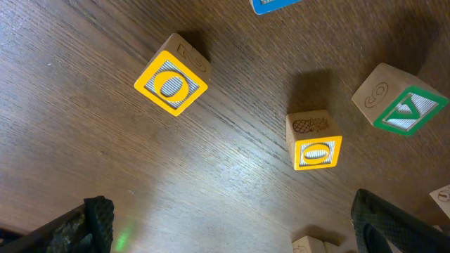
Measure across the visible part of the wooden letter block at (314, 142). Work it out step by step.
Physical size ≈ 4.1 cm
Opposite edges: (311, 111), (317, 168)
Size in the image = √((317 - 311)² + (168 - 111)²) = 57 px
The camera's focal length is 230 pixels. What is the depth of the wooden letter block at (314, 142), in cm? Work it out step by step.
Distance = focal length · physical size / size in the image = 230 · 4.1 / 57 = 16.5 cm
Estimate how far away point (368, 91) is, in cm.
14.8
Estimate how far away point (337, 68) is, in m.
0.149
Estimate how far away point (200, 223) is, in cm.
27.5
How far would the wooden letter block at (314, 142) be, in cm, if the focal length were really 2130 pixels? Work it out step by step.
Distance = focal length · physical size / size in the image = 2130 · 4.1 / 57 = 153.2 cm
